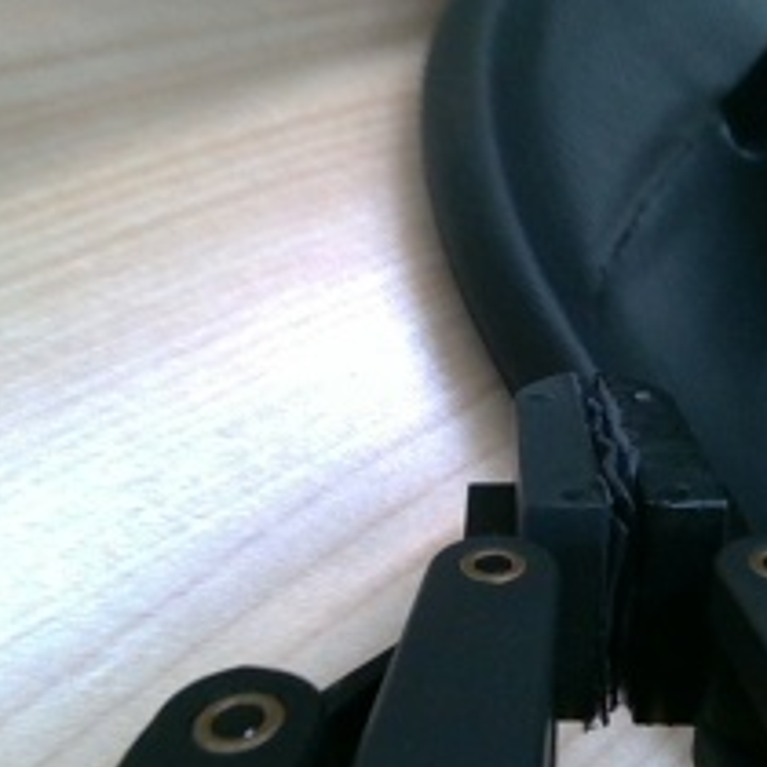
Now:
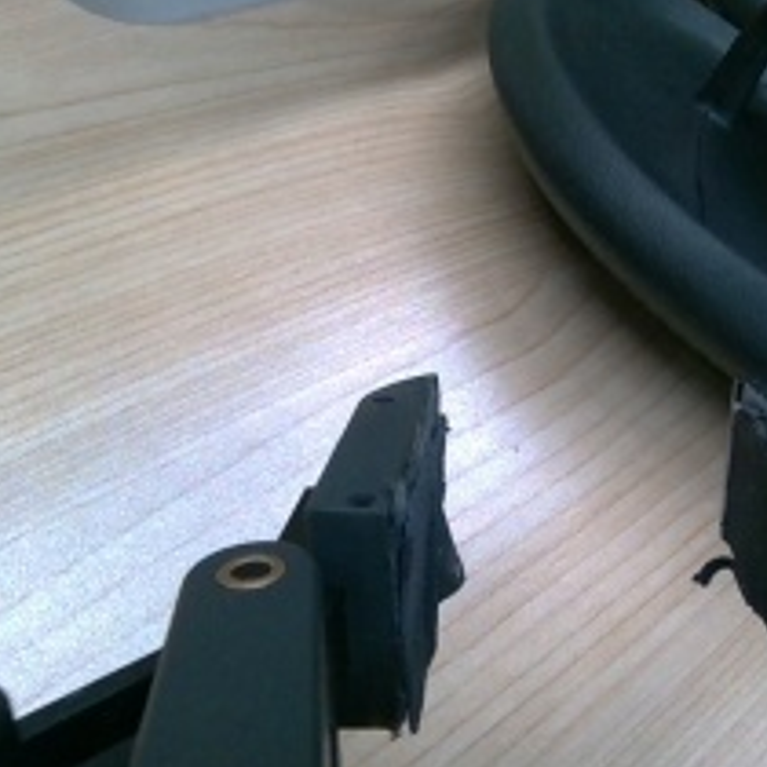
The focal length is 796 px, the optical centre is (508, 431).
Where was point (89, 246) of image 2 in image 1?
[16, 277]
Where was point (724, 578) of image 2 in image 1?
out of view
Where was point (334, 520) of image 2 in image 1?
on the gripper
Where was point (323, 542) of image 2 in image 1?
on the gripper
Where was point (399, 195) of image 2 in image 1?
[416, 197]
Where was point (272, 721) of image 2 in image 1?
on the gripper
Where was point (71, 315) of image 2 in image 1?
out of view
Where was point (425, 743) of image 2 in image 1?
out of view
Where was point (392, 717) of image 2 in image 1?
on the gripper
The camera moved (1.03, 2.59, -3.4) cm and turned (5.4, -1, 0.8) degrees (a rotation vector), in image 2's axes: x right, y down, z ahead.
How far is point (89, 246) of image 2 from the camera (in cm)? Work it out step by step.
Match in image 1: (16, 277)
Lens distortion: small
With the camera's turn undone = (16, 277) rotated by (-5.4, 1, -0.8) degrees = (40, 361)
Parallax in y = 361 - 246 = 115 px
Pixels from centre = 361 - 431 = -70 px
Depth = (focal length * move down - pixels from centre * move ahead) / parallax = (796 * 2.59 - (-70) * (-3.4)) / 115 = (2061.64 - 238) / 115 = 1823.64 / 115 = 15.9 cm
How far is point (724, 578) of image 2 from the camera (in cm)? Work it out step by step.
Match in image 1: out of view, so can't triangulate
Depth: about 17.1 cm
